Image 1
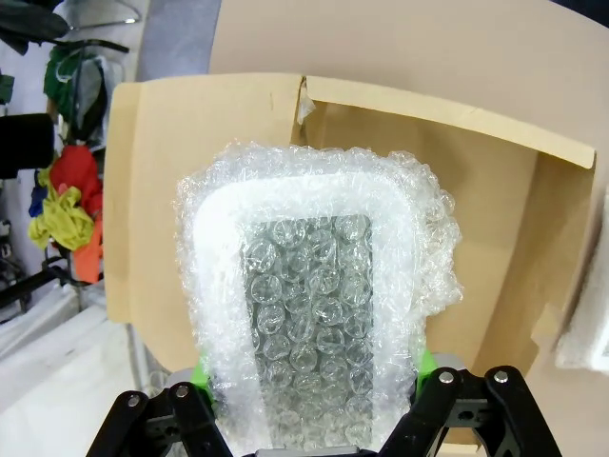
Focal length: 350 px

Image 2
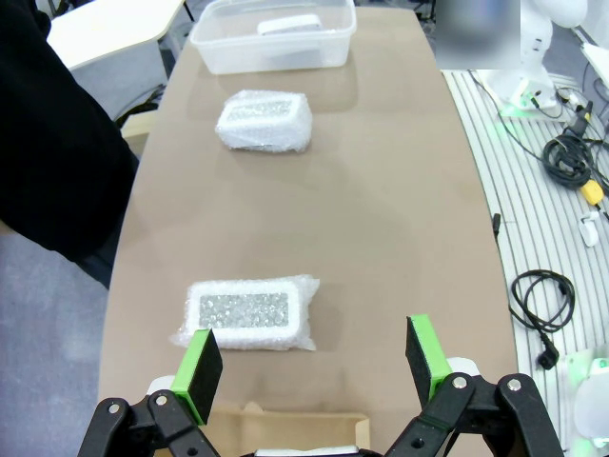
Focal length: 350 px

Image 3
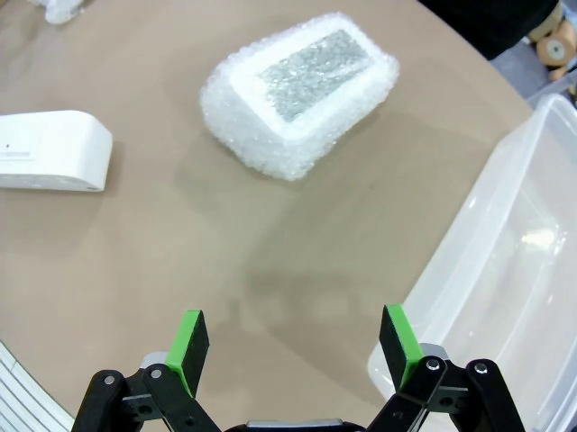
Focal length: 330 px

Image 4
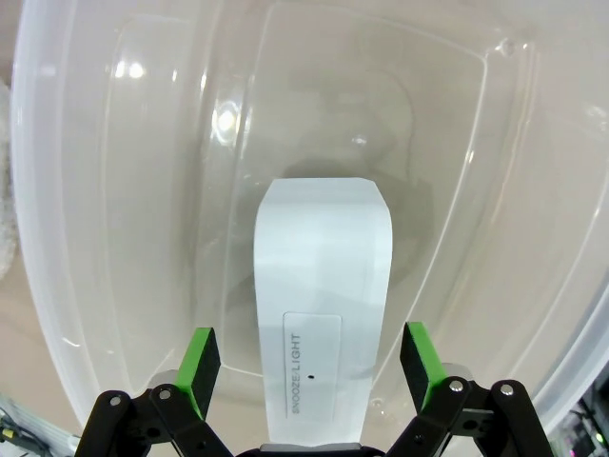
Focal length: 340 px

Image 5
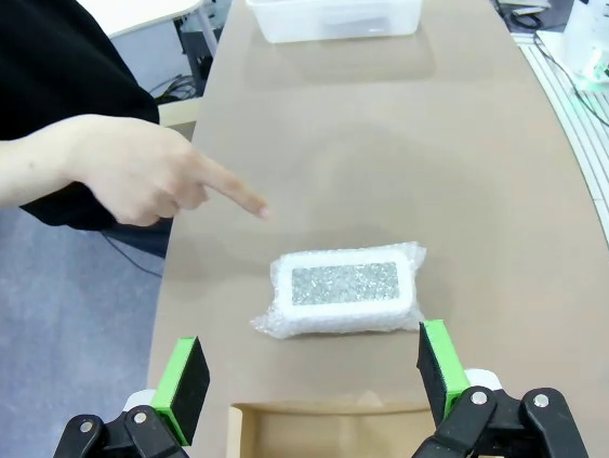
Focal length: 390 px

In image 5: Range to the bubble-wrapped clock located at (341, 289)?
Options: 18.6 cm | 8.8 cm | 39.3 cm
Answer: 39.3 cm
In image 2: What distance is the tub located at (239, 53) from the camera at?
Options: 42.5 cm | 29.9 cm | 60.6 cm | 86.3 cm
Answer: 60.6 cm
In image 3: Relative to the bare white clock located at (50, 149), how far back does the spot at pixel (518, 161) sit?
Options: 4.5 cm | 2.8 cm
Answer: 2.8 cm
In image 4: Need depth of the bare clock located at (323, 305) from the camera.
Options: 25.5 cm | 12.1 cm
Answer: 12.1 cm
